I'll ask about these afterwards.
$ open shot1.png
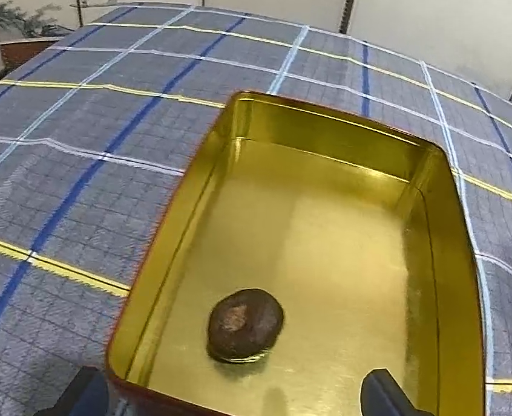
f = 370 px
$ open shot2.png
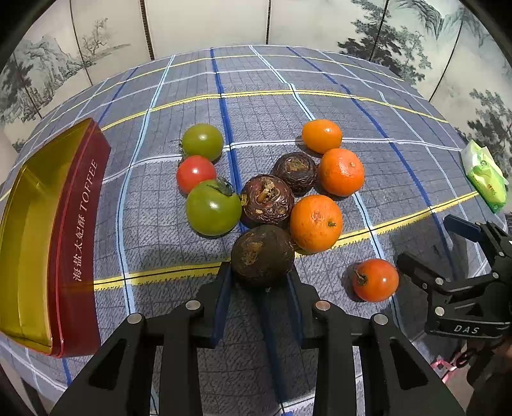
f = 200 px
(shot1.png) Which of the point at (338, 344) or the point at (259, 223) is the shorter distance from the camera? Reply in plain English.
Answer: The closer one is the point at (338, 344).
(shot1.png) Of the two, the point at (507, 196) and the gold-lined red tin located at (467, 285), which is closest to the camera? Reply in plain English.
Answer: That would be the gold-lined red tin located at (467, 285).
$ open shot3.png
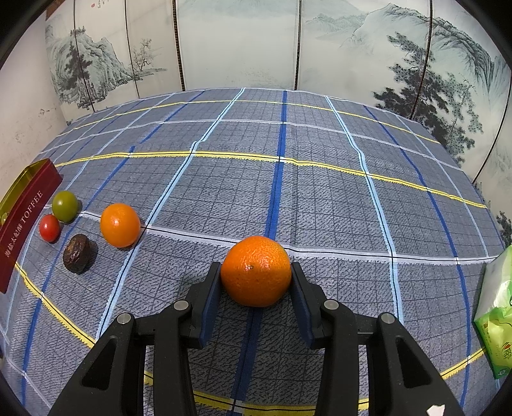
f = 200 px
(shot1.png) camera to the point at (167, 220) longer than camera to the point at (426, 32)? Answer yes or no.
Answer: no
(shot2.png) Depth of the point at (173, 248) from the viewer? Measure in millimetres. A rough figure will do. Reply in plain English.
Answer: 132 millimeters, roughly.
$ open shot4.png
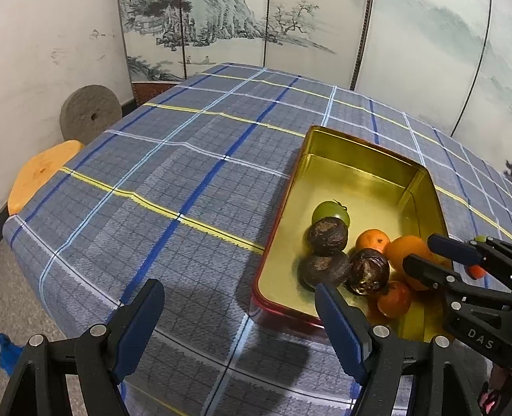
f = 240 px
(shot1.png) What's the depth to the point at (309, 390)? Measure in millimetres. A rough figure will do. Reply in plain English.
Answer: Around 178 millimeters.
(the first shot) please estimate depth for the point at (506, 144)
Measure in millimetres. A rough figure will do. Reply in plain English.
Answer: The camera is 424 millimeters from the point at (506, 144).
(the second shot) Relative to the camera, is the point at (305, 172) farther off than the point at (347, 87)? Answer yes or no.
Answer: no
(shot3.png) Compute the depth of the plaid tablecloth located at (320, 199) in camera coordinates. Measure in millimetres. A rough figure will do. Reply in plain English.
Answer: 170 millimeters from the camera.
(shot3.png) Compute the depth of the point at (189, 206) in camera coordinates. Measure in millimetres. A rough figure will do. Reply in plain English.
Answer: Its depth is about 165 millimeters.
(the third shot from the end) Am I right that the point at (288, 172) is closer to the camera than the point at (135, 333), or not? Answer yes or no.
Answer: no
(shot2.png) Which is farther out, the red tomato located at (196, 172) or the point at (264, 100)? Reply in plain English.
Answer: The point at (264, 100) is deeper.
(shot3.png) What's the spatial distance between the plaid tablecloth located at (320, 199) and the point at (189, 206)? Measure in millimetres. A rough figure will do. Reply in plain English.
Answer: ~116 millimeters
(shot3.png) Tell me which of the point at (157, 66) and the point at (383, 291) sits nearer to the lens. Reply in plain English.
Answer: Closer: the point at (383, 291)
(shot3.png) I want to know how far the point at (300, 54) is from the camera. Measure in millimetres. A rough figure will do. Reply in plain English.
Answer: Estimated at 544 millimeters.
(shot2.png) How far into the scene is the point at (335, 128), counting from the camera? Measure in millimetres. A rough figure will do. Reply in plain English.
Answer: The camera is 160 millimeters from the point at (335, 128).
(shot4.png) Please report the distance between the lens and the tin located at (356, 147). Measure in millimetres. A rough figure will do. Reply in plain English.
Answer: It's about 283 millimeters away.
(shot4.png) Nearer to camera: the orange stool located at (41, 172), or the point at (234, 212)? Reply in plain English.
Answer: The point at (234, 212) is nearer.
